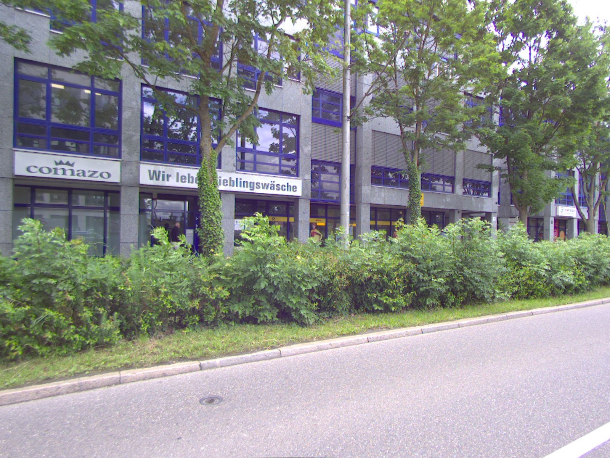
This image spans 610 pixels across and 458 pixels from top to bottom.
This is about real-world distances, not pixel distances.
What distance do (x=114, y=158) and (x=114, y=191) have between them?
322 centimetres

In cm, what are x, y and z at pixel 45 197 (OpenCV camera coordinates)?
(-1022, -117, 1457)

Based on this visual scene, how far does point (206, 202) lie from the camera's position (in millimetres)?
10746

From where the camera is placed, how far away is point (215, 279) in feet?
18.8

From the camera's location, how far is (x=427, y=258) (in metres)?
7.46

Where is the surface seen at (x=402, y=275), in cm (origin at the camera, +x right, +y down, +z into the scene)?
(189, 87, 731)

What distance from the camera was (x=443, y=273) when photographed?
796 centimetres

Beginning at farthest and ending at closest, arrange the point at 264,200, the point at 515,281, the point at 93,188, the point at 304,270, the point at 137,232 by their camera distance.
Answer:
the point at 264,200 → the point at 137,232 → the point at 93,188 → the point at 515,281 → the point at 304,270

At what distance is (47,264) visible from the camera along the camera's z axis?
4295 millimetres

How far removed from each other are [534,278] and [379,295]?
16.6ft

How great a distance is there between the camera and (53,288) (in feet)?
13.9

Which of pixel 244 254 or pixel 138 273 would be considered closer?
pixel 138 273

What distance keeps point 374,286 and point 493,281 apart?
3309 mm

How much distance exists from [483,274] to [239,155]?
10879 millimetres

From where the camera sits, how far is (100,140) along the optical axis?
13.1 m

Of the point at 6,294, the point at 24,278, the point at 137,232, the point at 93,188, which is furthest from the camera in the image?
the point at 137,232

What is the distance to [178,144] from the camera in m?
14.5

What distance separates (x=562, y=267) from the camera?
32.1ft

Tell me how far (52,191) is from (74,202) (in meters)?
0.87

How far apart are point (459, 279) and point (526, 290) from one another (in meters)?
2.85

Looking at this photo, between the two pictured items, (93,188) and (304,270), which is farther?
(93,188)

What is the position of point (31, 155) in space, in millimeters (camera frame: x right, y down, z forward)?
(-8748, -2254, 11802)
